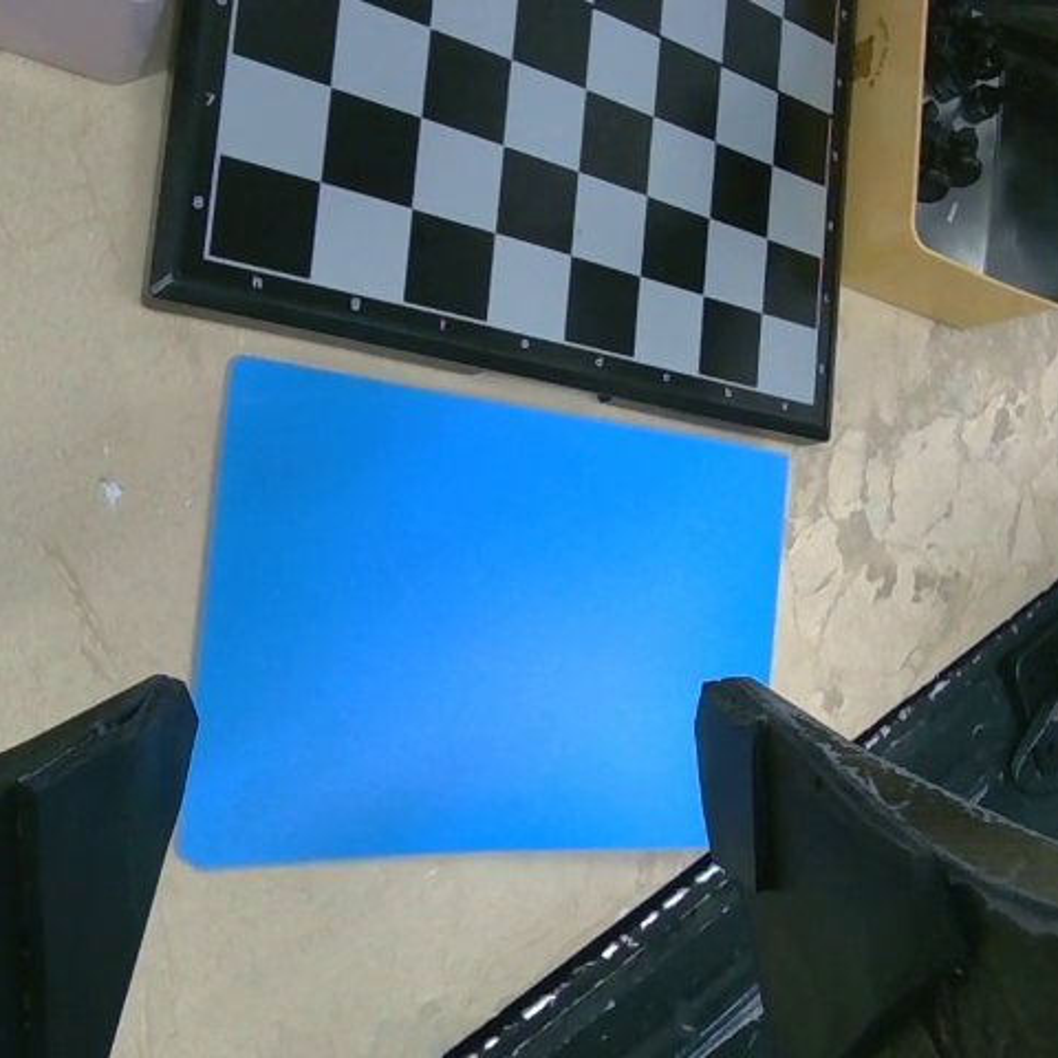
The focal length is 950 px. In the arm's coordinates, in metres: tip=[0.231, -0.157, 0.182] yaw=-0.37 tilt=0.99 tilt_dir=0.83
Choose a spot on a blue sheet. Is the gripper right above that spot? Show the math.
Blue sheet: pixel (494, 567)
Where the gripper would land: (218, 646)
Error right in the picture ~ 0.095 m
Error up in the picture ~ 0.026 m
Picture right, in the arm's axes = (cos(yaw), sin(yaw)) = (cos(-0.37), sin(-0.37)) = (0.932, -0.362)
Picture up, in the arm's axes = (-sin(yaw), cos(yaw)) = (0.362, 0.932)
Move = error right * picture right + error up * picture up = 0.095 * (0.932, -0.362) + 0.026 * (0.362, 0.932) = (0.098, -0.010) m
Goal = tip + move = (0.231, -0.157) + (0.098, -0.010) = (0.329, -0.167) m
Length of the move = sqrt(0.098**2 + (-0.010)**2) = 0.099 m
Lined up (within 0.02 m)? 0.099 >= 0.02, so no
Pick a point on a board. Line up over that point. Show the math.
Board: pixel (508, 186)
Where the gripper would land: (218, 646)
Error right in the picture ~ 0.091 m
Error up in the picture ~ 0.159 m
Picture right, in the arm's axes = (cos(yaw), sin(yaw)) = (cos(-0.37), sin(-0.37)) = (0.932, -0.362)
Picture up, in the arm's axes = (-sin(yaw), cos(yaw)) = (0.362, 0.932)
Move = error right * picture right + error up * picture up = 0.091 * (0.932, -0.362) + 0.159 * (0.362, 0.932) = (0.142, 0.115) m
Goal = tip + move = (0.231, -0.157) + (0.142, 0.115) = (0.373, -0.042) m
Length of the move = sqrt(0.142**2 + 0.115**2) = 0.183 m
Already lined up (within 0.02 m)? 0.183 >= 0.02, so no
